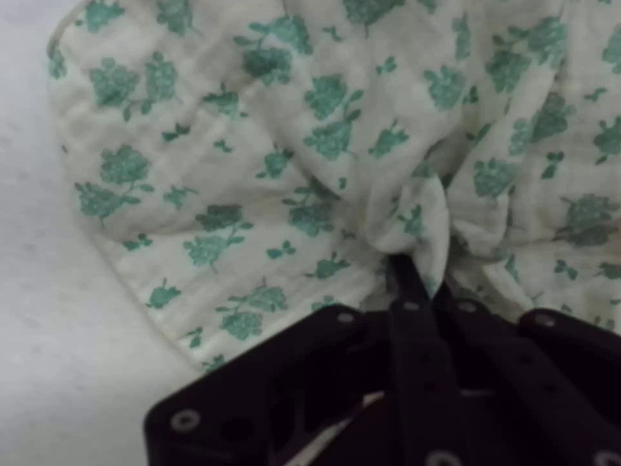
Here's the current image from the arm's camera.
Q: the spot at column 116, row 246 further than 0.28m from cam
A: No.
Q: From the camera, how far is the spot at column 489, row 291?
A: 15cm.
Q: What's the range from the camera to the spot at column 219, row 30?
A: 14cm.
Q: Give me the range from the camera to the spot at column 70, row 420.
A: 19cm.
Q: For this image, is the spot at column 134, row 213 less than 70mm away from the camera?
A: No.
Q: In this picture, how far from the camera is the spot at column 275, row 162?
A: 15cm.
